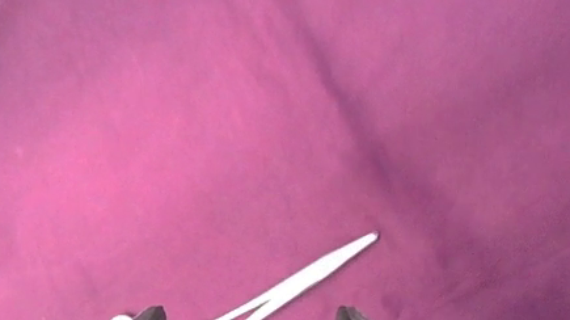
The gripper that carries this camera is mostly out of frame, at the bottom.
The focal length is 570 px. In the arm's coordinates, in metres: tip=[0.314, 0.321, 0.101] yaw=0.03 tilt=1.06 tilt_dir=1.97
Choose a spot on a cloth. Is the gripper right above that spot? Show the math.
Cloth: at (210, 95)
Going straight down, the gripper lands at: (365, 308)
Offset right in the picture ≈ -0.074 m
Offset up in the picture ≈ 0.095 m
Picture right, in the arm's axes = (cos(yaw), sin(yaw)) = (cos(0.03), sin(0.03)) = (1.000, 0.030)
Picture up, in the arm's axes = (-sin(yaw), cos(yaw)) = (-0.030, 1.000)
Move = offset right * picture right + offset up * picture up = -0.074 * (1.000, 0.030) + 0.095 * (-0.030, 1.000) = (-0.077, 0.093) m
Target = tip + move = (0.314, 0.321) + (-0.077, 0.093) = (0.237, 0.414) m
Distance to move = sqrt((-0.077)^2 + 0.093^2) = 0.121 m
Lined up (within 0.02 m)? 0.121 >= 0.02, so no
